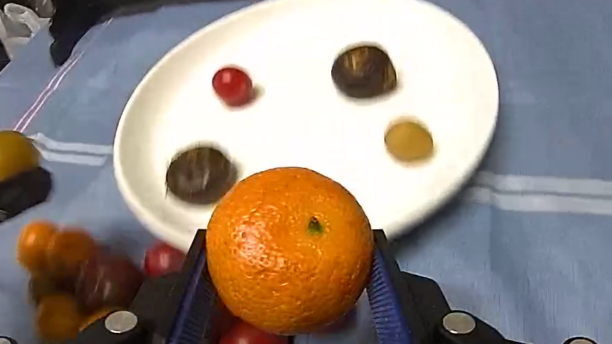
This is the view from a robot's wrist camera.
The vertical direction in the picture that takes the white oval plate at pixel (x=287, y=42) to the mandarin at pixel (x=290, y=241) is down.
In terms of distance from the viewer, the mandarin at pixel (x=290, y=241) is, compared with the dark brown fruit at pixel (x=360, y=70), closer.
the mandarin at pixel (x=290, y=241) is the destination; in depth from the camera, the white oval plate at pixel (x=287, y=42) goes closer
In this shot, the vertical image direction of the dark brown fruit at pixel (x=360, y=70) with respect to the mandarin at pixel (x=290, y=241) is up.
